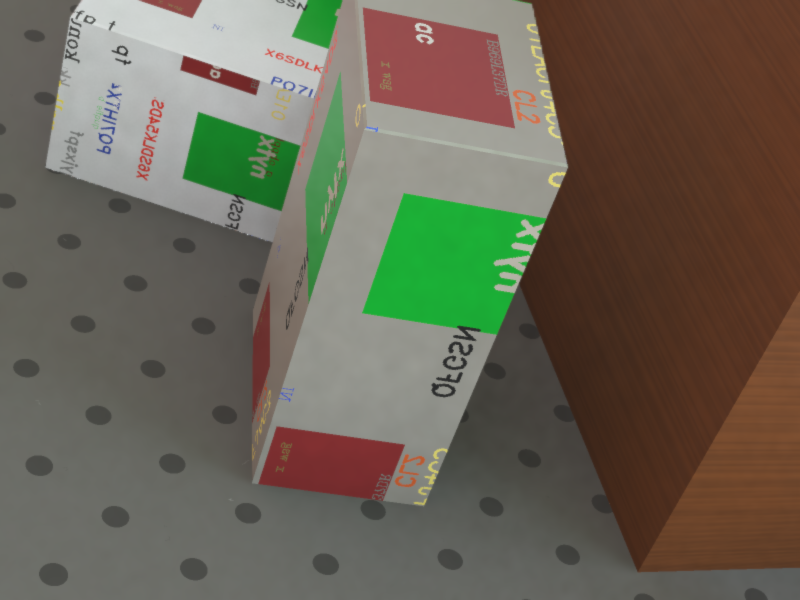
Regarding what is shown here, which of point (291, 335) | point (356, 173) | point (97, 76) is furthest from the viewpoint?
point (97, 76)

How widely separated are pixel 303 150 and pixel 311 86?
62 mm

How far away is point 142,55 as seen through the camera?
0.668 meters

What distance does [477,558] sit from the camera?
2.019 feet

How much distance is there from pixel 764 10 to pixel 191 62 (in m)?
0.231

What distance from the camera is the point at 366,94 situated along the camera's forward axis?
519 millimetres

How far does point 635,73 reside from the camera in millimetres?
646

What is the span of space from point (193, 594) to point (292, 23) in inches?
10.07

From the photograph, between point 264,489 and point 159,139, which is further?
point 159,139

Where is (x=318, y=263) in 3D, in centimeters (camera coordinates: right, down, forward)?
(-2.7, -1.2, 54.7)

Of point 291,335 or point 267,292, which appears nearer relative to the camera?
point 291,335

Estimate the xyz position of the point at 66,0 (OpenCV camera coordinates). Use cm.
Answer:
(-16.2, -14.6, 80.9)

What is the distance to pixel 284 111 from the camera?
0.673m

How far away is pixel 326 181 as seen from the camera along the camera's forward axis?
0.557 meters

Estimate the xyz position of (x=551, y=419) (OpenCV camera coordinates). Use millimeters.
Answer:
(62, 49, 682)

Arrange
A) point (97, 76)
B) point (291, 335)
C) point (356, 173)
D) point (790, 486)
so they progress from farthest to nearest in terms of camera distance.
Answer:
point (97, 76)
point (790, 486)
point (291, 335)
point (356, 173)

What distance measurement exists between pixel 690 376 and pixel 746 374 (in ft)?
0.121

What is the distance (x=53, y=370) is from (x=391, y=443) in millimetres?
133

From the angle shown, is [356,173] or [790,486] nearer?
[356,173]

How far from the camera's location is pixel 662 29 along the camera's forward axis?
62.8 centimetres

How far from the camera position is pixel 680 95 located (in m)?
0.613

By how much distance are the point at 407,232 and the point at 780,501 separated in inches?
7.51

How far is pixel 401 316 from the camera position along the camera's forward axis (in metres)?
0.559
